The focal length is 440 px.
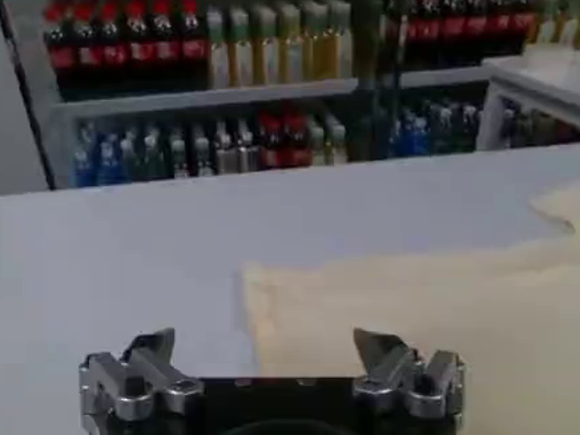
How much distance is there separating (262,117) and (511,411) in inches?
48.50

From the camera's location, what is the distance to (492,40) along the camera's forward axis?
1400mm

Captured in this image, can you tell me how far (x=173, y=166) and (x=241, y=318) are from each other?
3.485 feet

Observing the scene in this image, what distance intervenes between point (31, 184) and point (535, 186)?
193.3cm

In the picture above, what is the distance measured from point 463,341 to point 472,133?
129.0 cm

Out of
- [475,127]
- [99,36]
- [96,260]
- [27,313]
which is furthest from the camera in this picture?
[475,127]

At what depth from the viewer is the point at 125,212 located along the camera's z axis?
502mm

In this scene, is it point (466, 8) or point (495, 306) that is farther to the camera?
point (466, 8)

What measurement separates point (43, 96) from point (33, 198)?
2.486 ft

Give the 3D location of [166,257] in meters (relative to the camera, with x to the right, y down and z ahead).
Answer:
(-0.123, 0.040, 0.425)

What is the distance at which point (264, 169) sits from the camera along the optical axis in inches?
55.30

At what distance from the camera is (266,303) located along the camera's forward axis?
0.37m

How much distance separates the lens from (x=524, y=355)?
328 mm

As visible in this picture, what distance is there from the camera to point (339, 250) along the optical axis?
17.30 inches

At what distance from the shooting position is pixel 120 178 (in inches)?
51.14

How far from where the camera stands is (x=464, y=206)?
1.703 feet

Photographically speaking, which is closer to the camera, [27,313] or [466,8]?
[27,313]

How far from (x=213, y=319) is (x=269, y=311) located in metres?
0.05

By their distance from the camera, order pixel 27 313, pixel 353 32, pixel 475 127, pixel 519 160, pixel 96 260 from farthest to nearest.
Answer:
1. pixel 475 127
2. pixel 353 32
3. pixel 519 160
4. pixel 96 260
5. pixel 27 313

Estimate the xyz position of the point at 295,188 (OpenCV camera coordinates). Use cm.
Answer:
(0.6, -3.6, 55.8)

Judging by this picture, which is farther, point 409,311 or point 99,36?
point 99,36

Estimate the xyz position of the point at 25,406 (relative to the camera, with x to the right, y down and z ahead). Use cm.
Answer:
(-17.7, 12.7, 27.1)

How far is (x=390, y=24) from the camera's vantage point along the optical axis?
1.20 m
